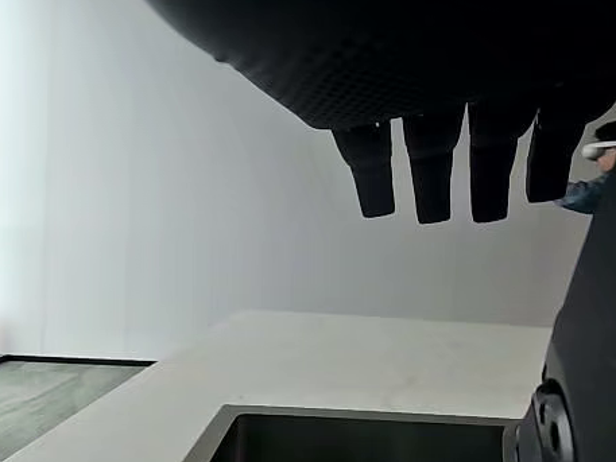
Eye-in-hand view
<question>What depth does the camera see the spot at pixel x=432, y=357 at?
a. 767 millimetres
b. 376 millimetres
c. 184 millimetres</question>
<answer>a.</answer>
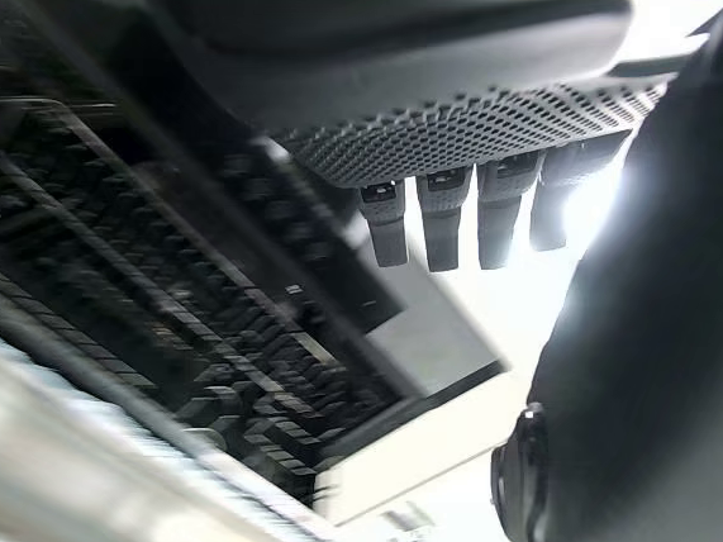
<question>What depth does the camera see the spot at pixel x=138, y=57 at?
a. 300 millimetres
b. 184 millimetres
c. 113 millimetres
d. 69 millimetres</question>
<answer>b.</answer>
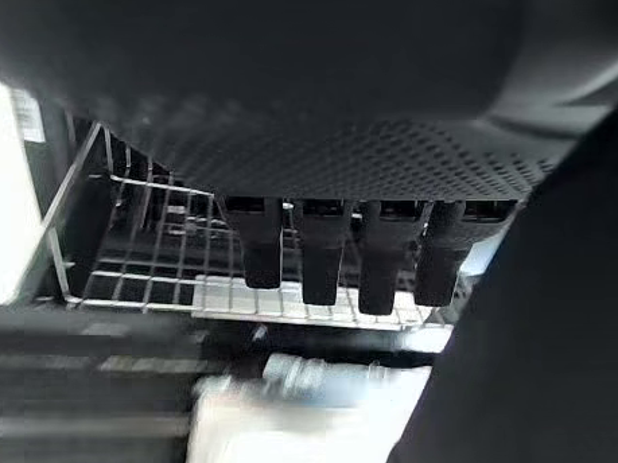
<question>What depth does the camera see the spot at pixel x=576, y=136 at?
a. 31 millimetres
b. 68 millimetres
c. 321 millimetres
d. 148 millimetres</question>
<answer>b.</answer>
